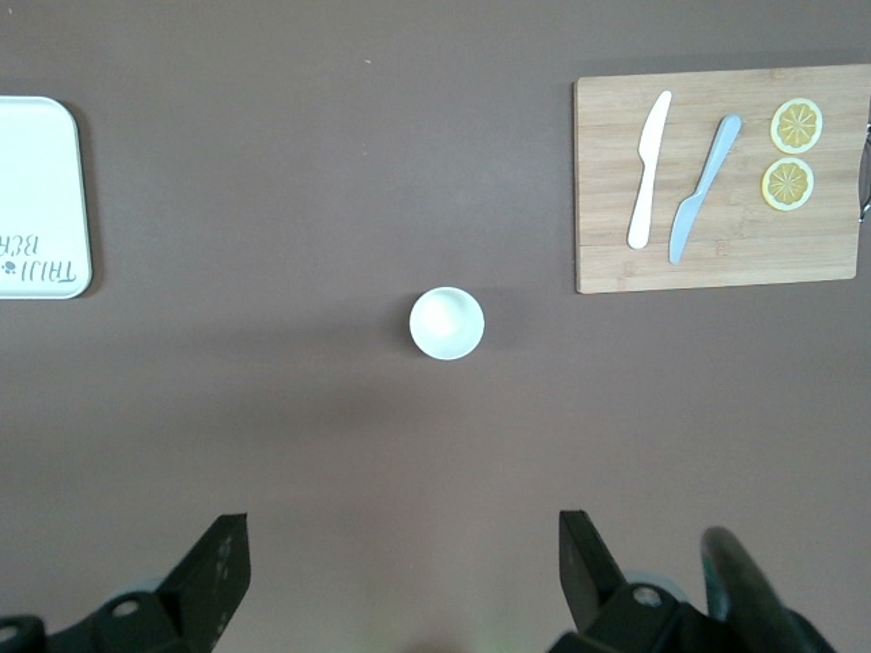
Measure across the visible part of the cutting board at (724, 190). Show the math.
Actual size ≈ 24.2 cm
Edge pixels: (719, 71), (729, 284)
Size in pixels = √((729 − 719)² + (284 − 71)²) = 213 px
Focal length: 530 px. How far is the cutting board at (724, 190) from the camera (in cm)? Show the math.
Distance = focal length × actual size ÷ size in pixels = 530 × 24.2 ÷ 213 = 60.2 cm
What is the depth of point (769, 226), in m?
0.61
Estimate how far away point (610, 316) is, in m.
0.63
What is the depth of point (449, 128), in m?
0.59
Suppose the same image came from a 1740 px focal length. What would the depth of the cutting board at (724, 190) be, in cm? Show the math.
Distance = focal length × actual size ÷ size in pixels = 1740 × 24.2 ÷ 213 = 197.7 cm
